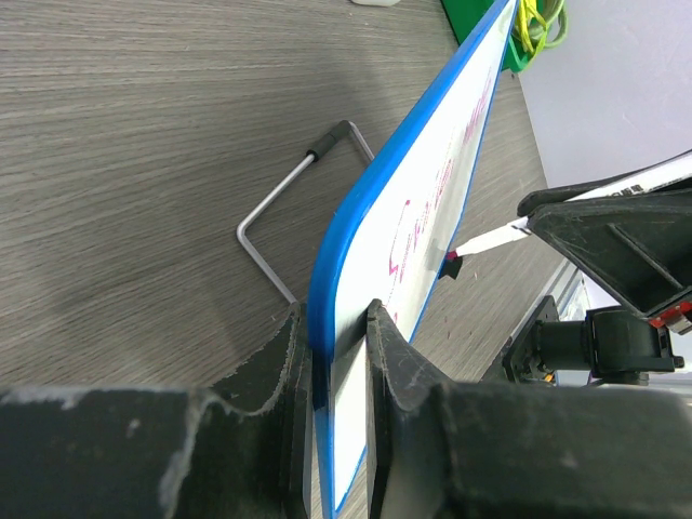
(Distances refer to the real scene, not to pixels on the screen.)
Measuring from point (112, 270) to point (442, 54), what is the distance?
448mm

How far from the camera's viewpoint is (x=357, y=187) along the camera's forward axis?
4.24 inches

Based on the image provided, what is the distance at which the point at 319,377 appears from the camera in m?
0.12

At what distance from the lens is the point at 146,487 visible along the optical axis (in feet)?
0.10

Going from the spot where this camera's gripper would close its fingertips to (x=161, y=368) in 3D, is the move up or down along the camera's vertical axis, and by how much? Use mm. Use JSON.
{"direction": "down", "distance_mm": 35}

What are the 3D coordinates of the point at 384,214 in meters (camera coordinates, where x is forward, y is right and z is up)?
(0.123, 0.011, 0.014)

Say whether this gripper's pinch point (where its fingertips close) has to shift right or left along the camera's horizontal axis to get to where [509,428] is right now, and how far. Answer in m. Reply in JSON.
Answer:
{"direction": "right", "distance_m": 0.016}

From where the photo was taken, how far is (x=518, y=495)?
2.9cm

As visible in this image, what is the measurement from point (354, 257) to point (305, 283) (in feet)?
0.60

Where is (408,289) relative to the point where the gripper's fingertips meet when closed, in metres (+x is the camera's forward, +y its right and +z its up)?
(0.072, 0.035, 0.004)

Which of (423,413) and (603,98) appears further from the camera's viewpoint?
(603,98)

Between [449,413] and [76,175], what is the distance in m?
0.21

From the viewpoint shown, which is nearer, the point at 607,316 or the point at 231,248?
the point at 231,248

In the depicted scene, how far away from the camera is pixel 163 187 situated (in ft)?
0.74

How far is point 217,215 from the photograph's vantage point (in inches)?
9.68

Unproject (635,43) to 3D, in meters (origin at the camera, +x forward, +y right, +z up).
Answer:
(0.618, 0.425, 0.321)

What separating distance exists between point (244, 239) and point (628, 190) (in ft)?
0.67

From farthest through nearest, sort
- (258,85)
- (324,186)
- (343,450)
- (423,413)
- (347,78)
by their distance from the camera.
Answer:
(347,78)
(324,186)
(258,85)
(343,450)
(423,413)

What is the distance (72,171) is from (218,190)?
0.07 m

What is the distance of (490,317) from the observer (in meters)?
0.49

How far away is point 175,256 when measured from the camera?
224mm

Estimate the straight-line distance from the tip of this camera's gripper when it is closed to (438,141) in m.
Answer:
0.08

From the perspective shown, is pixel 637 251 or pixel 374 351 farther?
pixel 637 251

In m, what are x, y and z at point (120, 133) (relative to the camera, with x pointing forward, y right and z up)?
(0.212, -0.114, 0.065)

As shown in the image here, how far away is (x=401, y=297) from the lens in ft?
0.69

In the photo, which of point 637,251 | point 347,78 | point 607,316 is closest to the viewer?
point 637,251

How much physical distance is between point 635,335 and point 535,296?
15.9cm
